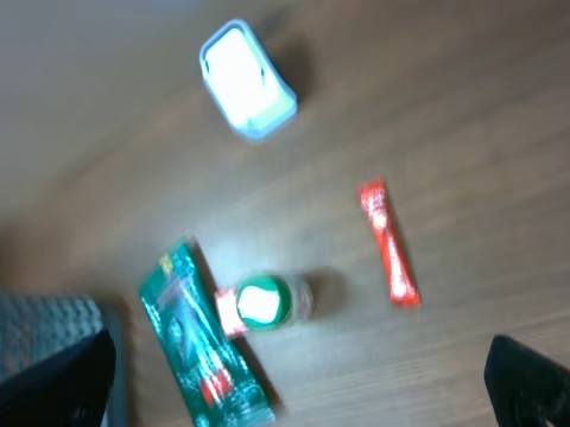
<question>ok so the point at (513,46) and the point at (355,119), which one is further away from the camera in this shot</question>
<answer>The point at (355,119).</answer>
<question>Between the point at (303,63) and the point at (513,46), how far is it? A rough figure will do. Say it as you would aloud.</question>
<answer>Twenty-seven centimetres.</answer>
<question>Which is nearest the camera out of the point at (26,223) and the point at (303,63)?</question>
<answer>The point at (303,63).</answer>
